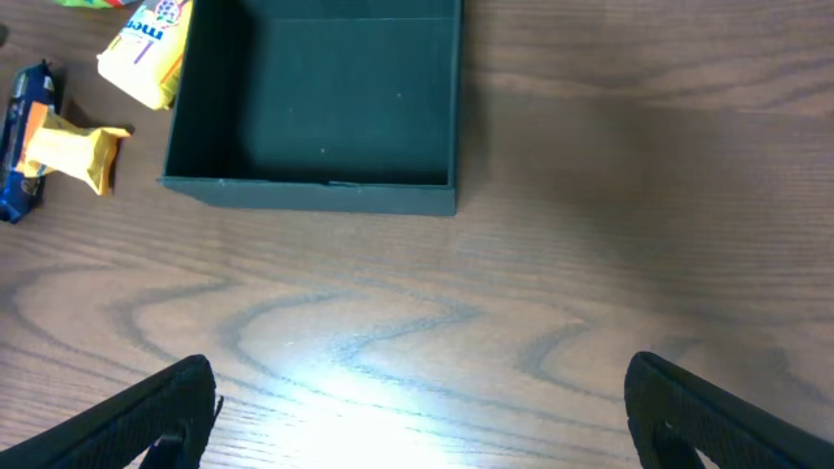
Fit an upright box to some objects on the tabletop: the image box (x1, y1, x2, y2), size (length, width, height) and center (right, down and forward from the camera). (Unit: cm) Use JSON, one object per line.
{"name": "yellow candy wrapper", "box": [25, 103, 130, 195], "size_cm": [7.1, 5.7, 3.8], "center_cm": [-29.2, -7.2, 35.7]}

